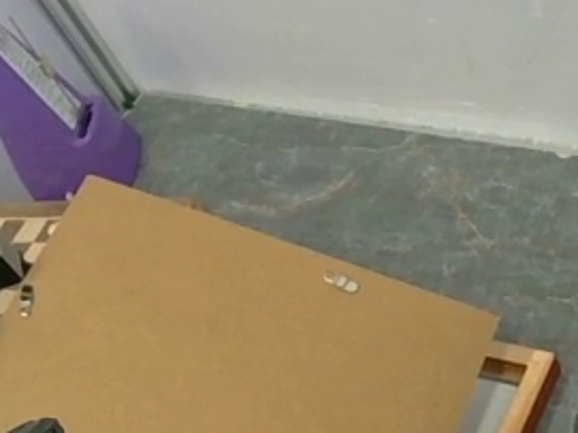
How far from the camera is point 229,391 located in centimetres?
56.8

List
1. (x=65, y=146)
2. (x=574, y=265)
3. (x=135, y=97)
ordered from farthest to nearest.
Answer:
(x=135, y=97)
(x=65, y=146)
(x=574, y=265)

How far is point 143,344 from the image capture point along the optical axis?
0.586 metres

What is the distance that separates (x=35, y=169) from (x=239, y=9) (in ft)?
0.858

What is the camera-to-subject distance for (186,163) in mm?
939

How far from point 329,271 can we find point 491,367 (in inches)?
4.95

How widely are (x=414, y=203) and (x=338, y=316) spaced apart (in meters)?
0.197

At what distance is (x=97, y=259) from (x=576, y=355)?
0.324 metres

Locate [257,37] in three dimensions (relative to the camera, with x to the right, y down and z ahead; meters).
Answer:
(-0.029, -0.165, 0.892)

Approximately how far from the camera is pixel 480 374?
60.8cm

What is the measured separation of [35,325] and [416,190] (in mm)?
332

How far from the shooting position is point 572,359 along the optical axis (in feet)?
1.948

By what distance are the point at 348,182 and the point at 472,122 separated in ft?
0.383

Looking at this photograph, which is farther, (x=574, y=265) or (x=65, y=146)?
(x=65, y=146)

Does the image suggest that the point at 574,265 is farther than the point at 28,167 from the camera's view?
No

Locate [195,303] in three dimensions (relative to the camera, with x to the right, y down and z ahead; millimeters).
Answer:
(-60, 58, 598)

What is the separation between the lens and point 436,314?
587 mm

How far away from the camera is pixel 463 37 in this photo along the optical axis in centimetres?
73.4

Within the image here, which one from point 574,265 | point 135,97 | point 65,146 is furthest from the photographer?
point 135,97

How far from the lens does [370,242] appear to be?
74.8 centimetres

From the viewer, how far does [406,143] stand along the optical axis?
81.3cm

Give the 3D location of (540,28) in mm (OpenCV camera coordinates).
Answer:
(183, -134, 683)

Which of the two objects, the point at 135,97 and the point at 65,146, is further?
the point at 135,97
